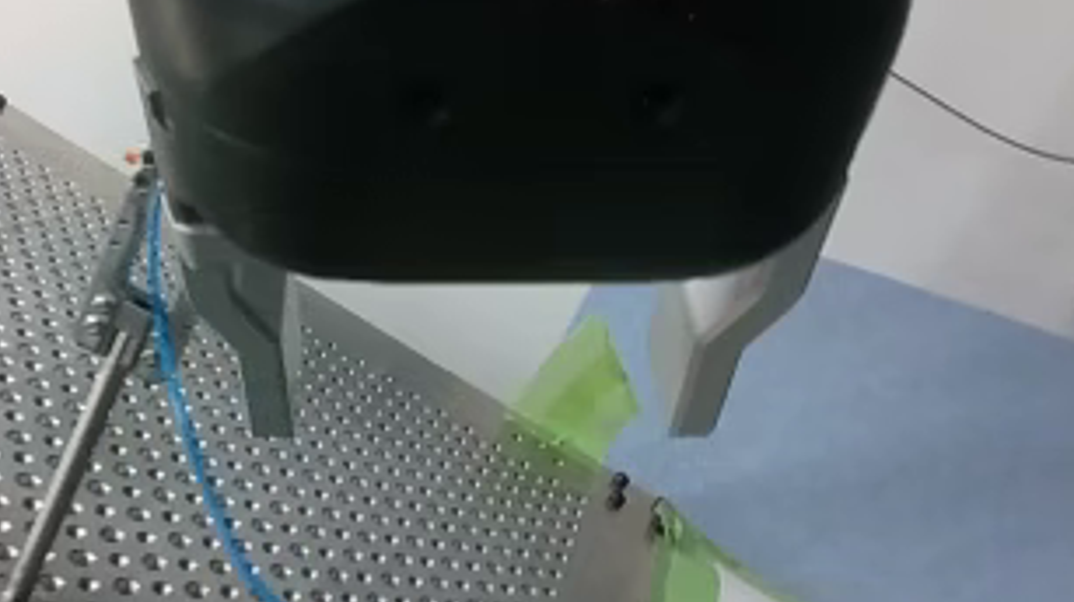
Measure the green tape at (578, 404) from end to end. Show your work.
Real size ≈ 7.0 cm
Endpoints: (551, 438), (615, 355)
Size in the image = √((615 − 551)² + (438 − 355)²) = 105 px
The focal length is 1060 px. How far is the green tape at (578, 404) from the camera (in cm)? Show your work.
Depth = focal length × real size ÷ size in the image = 1060 × 7.0 ÷ 105 = 70.7 cm
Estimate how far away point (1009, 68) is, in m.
1.10
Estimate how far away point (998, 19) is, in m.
1.09
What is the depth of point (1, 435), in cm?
43.3
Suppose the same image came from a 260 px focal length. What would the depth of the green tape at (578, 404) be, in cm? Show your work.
Depth = focal length × real size ÷ size in the image = 260 × 7.0 ÷ 105 = 17.3 cm
